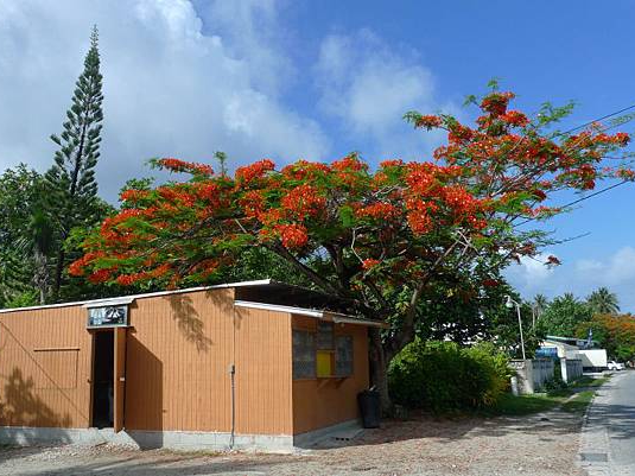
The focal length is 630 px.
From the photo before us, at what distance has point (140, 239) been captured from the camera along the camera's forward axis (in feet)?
44.6

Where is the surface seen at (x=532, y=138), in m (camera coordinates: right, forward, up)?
(4.81, 14.13, 2.23)

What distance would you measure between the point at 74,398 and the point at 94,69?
689 inches

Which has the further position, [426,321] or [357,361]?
[426,321]

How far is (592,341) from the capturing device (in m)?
77.9

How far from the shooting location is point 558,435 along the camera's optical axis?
44.8 ft

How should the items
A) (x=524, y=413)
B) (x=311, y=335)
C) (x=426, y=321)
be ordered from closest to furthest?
(x=311, y=335), (x=524, y=413), (x=426, y=321)

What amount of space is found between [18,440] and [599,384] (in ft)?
112

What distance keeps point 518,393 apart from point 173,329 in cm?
1790

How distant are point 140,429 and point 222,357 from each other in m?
2.35

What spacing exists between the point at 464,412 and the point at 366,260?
20.0 feet

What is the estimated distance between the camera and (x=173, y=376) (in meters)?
12.5

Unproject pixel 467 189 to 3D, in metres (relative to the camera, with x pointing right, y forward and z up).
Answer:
(3.35, 14.12, 1.09)

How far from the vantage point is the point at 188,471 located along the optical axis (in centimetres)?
976

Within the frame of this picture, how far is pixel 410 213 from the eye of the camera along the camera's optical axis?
1247 centimetres

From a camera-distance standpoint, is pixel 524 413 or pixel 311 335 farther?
pixel 524 413

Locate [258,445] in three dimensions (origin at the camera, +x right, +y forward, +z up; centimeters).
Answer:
(-108, 1135, -377)

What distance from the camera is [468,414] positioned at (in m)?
17.2

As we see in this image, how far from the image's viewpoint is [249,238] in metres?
12.9

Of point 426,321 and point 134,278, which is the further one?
point 426,321

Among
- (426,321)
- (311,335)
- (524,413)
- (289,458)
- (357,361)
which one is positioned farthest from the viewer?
(426,321)

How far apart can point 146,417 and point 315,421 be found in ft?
11.2

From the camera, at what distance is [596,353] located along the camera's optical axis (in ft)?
216
